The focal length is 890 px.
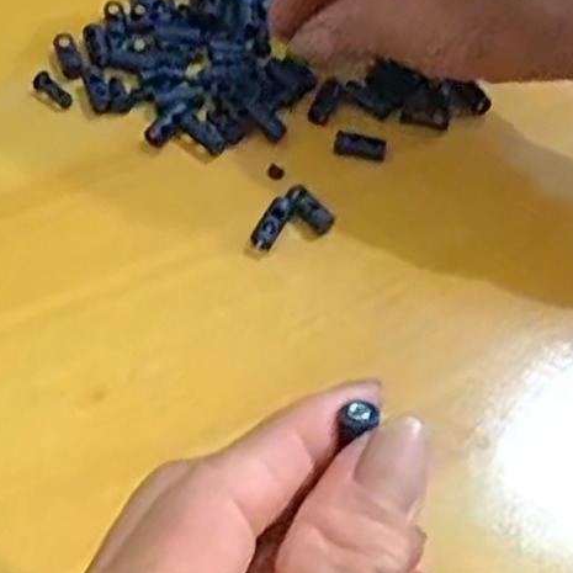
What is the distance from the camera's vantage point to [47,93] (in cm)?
32.7

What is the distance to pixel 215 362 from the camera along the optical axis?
0.278m

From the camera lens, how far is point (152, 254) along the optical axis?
0.971 ft

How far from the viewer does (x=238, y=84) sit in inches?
13.08

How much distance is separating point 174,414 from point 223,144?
104mm

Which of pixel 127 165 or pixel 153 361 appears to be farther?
pixel 127 165

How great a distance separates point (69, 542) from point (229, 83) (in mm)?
176

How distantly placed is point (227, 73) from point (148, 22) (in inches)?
1.62

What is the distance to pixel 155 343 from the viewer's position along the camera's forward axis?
0.279 m

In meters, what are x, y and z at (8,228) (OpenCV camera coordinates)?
(-0.093, -0.019, 0.296)

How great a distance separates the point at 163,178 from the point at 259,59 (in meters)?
0.065

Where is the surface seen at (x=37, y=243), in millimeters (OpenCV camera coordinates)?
(-83, -14, 294)

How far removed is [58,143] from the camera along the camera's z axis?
31.8 cm

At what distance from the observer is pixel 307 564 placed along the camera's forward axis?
16.4 centimetres

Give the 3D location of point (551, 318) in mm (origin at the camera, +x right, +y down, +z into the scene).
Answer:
(87, 10, 296)

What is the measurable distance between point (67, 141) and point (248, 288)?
0.090m

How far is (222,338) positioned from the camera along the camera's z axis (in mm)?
283

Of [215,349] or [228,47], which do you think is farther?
[228,47]

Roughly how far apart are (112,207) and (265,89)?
75mm

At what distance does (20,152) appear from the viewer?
31.4 cm

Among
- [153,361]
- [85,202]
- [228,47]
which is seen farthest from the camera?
[228,47]

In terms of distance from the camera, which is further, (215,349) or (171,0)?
(171,0)

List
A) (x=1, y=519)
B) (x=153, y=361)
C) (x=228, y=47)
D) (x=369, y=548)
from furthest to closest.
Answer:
(x=228, y=47) > (x=153, y=361) > (x=1, y=519) > (x=369, y=548)
